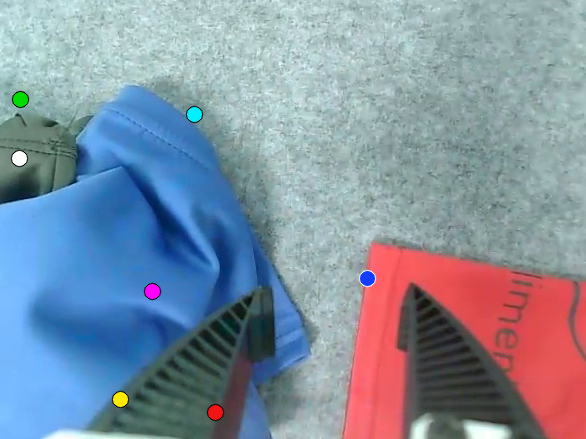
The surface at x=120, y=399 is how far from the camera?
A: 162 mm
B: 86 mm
B

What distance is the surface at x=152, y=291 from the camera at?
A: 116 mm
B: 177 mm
B

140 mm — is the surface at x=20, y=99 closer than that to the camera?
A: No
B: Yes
A

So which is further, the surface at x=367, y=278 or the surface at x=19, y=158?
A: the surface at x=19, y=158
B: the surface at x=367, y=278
B

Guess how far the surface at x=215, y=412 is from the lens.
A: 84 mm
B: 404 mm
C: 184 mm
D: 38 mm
A

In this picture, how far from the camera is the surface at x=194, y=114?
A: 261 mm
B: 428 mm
A

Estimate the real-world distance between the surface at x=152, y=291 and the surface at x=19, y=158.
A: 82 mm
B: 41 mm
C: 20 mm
A

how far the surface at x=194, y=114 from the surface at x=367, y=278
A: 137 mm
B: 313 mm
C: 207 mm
A

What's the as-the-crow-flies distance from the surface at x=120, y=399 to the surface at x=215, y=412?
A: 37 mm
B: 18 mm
B

